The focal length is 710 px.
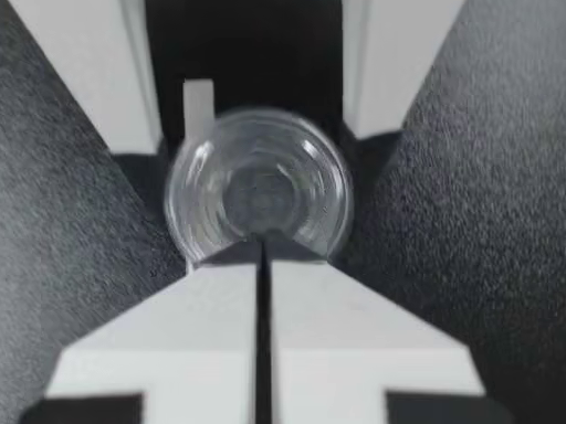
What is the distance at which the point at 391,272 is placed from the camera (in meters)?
0.189

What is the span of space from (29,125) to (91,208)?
1.22 inches

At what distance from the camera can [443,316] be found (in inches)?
7.33

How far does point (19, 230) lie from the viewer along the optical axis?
0.618ft

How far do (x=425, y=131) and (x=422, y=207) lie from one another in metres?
0.022

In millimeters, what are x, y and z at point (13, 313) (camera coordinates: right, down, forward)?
(-71, 27, 183)

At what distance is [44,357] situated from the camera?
0.589 feet

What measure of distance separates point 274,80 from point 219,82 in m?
0.015

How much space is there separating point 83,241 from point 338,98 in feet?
0.261

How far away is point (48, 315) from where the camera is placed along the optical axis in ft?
0.599

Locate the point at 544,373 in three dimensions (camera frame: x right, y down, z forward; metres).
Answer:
(0.067, 0.042, 0.183)

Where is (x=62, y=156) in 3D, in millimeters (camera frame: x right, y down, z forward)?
(-61, -16, 194)

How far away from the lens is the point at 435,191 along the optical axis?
0.195 metres

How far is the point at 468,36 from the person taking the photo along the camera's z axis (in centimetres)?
20.8

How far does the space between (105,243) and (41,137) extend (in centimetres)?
3.6

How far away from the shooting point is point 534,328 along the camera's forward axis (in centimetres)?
18.5

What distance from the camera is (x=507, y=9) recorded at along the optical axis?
0.686 feet
